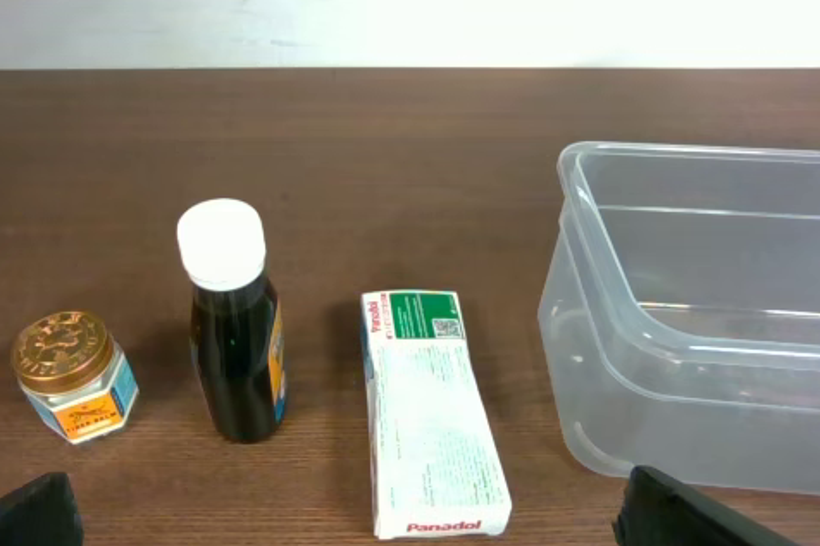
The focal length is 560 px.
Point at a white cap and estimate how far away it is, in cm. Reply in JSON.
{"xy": [223, 245], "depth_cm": 19.4}
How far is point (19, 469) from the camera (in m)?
0.251
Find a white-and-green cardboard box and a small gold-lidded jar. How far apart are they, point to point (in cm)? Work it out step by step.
White-and-green cardboard box: at (431, 414), depth ~ 24.0 cm
Small gold-lidded jar: at (71, 374), depth ~ 22.8 cm
Offset in the image plane ~ 15.0 cm
Depth offset = 24.0 - 22.8 = 1.2 cm
Distance = sqrt(offset in the image plane**2 + depth offset**2) = sqrt(15.0**2 + 1.2**2) = 15.0 cm
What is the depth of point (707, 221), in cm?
29.0
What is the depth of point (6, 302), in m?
0.327
